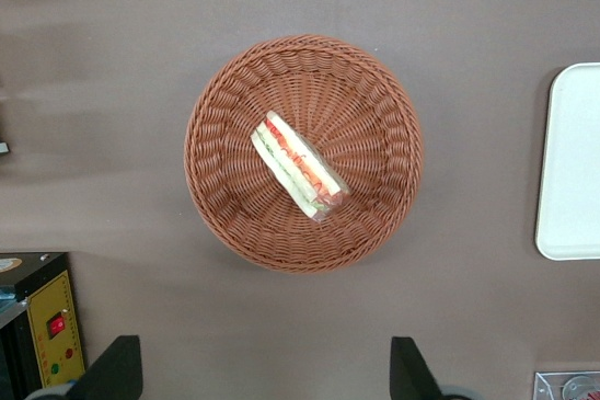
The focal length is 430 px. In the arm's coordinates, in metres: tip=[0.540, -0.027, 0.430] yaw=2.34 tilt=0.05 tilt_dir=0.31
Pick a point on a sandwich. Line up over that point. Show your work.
Sandwich: at (298, 168)
Going straight down, the gripper lands at: (294, 193)
Offset right in the picture ≈ 0.004 m
Offset up in the picture ≈ 0.027 m
Picture right, in the arm's axes = (cos(yaw), sin(yaw)) = (cos(2.34), sin(2.34)) = (-0.696, 0.718)
Picture up, in the arm's axes = (-sin(yaw), cos(yaw)) = (-0.718, -0.696)
Move = offset right · picture right + offset up · picture up = 0.004 · (-0.696, 0.718) + 0.027 · (-0.718, -0.696) = (-0.022, -0.016) m
Target = tip + move = (0.540, -0.027) + (-0.022, -0.016) = (0.518, -0.043) m
Length of the move = √((-0.022)² + (-0.016)²) = 0.027 m
Lined up before the move (within 0.02 m)? 0.027 ≥ 0.02, so no
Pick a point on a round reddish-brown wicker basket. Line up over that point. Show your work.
Round reddish-brown wicker basket: at (238, 103)
Going straight down, the gripper lands at: (294, 193)
Offset right in the picture ≈ -0.075 m
Offset up in the picture ≈ 0.101 m
Picture right, in the arm's axes = (cos(yaw), sin(yaw)) = (cos(2.34), sin(2.34)) = (-0.696, 0.718)
Picture up, in the arm's axes = (-sin(yaw), cos(yaw)) = (-0.718, -0.696)
Move = offset right · picture right + offset up · picture up = -0.075 · (-0.696, 0.718) + 0.101 · (-0.718, -0.696) = (-0.020, -0.124) m
Target = tip + move = (0.540, -0.027) + (-0.020, -0.124) = (0.520, -0.151) m
Length of the move = √((-0.020)² + (-0.124)²) = 0.126 m
Lined up before the move (within 0.02 m)? 0.126 ≥ 0.02, so no
